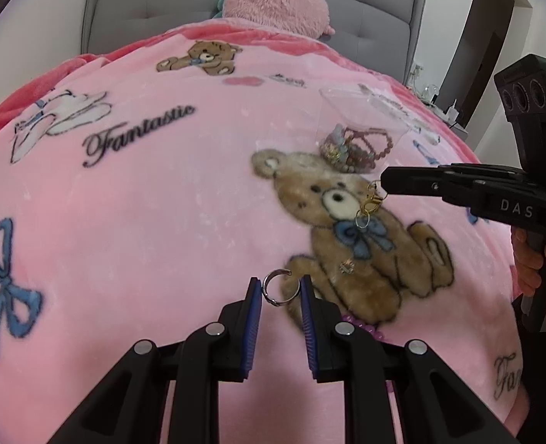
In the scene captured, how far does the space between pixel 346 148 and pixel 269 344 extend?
0.709ft

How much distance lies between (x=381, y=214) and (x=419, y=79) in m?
1.461

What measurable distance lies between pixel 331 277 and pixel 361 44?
1.066m

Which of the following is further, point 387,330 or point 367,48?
point 367,48

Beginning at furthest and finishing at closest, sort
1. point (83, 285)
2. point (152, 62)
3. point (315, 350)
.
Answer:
point (152, 62), point (83, 285), point (315, 350)

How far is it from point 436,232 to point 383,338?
0.154 meters

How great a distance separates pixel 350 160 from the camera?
26.5 cm

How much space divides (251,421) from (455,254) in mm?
257

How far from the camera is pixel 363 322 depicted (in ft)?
0.480

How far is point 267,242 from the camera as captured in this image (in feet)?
0.594

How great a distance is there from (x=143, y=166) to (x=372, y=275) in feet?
0.778

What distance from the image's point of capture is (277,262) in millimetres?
170

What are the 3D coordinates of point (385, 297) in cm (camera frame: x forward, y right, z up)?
(16.4, 8.8, -5.9)

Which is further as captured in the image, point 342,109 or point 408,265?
point 342,109

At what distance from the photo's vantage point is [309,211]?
0.688 feet

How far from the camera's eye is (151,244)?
0.161m

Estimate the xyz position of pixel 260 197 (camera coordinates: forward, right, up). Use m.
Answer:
(0.212, -0.011, 0.022)

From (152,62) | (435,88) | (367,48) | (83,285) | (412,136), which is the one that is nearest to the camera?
(83,285)

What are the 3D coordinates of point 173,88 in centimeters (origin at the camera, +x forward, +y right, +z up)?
(32.9, -17.0, 22.5)

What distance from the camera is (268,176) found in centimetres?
23.2

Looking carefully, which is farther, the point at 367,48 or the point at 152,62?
the point at 367,48

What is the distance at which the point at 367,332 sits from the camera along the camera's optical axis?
71mm

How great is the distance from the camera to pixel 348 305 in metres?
0.155
